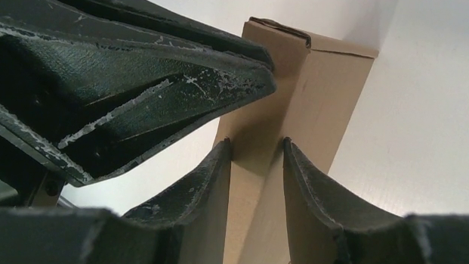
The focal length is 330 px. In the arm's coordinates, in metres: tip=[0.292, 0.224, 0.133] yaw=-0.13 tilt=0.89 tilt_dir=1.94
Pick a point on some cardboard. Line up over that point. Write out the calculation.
Cardboard: at (323, 65)
Where the gripper would land: (257, 148)
Gap right in the image ≈ 0.023 m
Gap up in the image ≈ 0.038 m
Image right, in the arm's axes = (cos(yaw), sin(yaw)) = (cos(-0.13), sin(-0.13)) = (0.992, -0.130)
Image up, in the arm's axes = (-sin(yaw), cos(yaw)) = (0.130, 0.992)
Move = gap right * image right + gap up * image up = 0.023 * (0.992, -0.130) + 0.038 * (0.130, 0.992) = (0.028, 0.035) m
Target = tip + move = (0.292, 0.224) + (0.028, 0.035) = (0.320, 0.259) m
Length of the move = sqrt(0.028^2 + 0.035^2) = 0.045 m
Lined up to begin with (within 0.02 m)? 0.045 >= 0.02, so no
